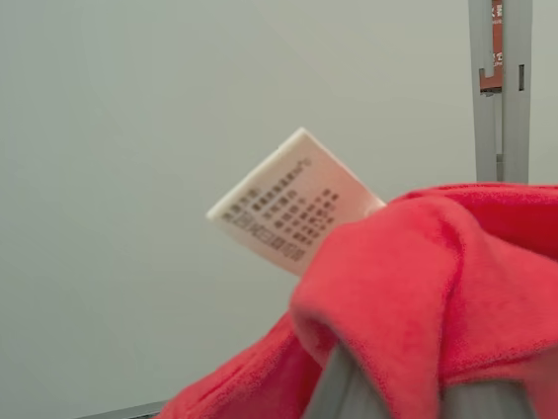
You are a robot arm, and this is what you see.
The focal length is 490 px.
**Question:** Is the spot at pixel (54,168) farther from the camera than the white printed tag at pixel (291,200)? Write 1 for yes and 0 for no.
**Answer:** 1

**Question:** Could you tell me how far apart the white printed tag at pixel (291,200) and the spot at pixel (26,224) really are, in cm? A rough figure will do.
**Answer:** 65

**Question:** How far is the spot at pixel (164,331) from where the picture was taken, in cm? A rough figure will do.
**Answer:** 75

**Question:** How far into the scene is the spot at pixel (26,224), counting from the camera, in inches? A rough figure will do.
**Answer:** 27

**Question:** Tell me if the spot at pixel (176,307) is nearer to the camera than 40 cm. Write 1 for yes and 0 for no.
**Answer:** 0

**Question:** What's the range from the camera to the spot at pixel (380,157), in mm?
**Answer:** 636

